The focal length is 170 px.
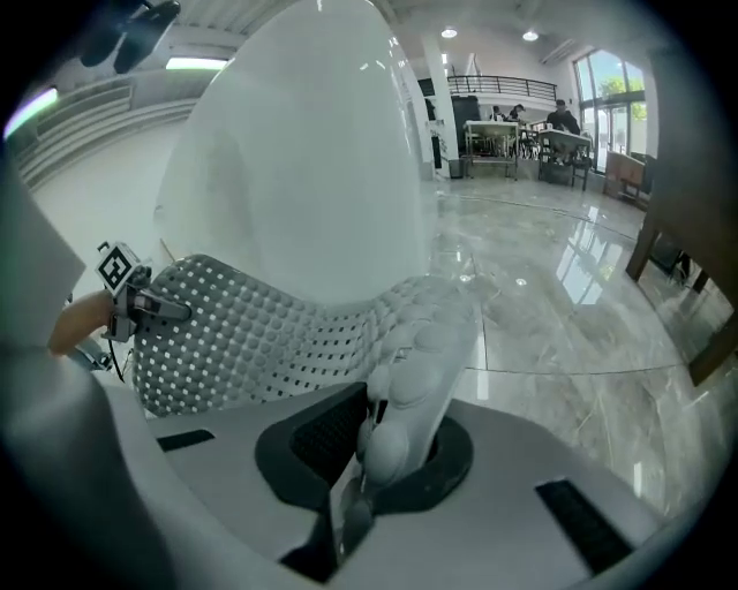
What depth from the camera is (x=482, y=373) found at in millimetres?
239

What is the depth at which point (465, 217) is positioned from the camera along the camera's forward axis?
0.744 meters

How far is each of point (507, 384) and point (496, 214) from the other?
2.744 ft

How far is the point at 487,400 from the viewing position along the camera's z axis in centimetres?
20.6

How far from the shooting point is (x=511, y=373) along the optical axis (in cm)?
22.3

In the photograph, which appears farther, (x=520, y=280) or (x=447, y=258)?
(x=447, y=258)

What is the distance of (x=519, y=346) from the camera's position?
25.2 centimetres

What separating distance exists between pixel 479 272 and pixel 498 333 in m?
0.201

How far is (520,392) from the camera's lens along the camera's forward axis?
0.197 m

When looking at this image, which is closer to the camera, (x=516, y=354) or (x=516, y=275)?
(x=516, y=354)

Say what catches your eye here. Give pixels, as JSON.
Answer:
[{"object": "white bathtub", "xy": [311, 150]}]

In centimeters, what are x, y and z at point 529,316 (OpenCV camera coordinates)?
(33.4, 4.7, 28.7)

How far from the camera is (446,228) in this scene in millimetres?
675

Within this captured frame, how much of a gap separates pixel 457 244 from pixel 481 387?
478 millimetres

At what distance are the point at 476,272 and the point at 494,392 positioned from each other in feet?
1.039

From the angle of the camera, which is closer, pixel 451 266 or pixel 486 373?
pixel 486 373

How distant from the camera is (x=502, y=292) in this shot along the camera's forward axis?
14.00 inches

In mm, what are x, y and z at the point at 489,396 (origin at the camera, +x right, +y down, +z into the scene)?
(180, 155, 209)
